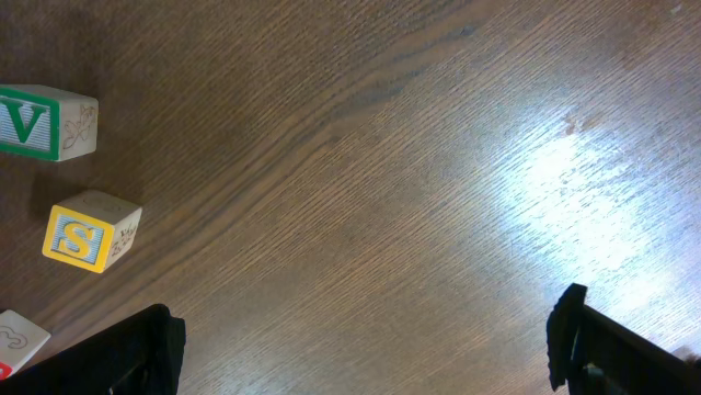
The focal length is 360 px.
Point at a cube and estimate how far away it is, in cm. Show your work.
Location: (93, 221)
Endpoints: (79, 267), (103, 193)
Apparent size = √((103 - 79)² + (267 - 193)²) = 78 px
True size ≈ 4.2 cm
Distance from the camera = focal length · true size / apparent size = 360 · 4.2 / 78 = 19.4 cm
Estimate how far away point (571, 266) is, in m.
0.245
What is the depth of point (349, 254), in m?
0.229
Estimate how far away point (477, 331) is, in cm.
25.5
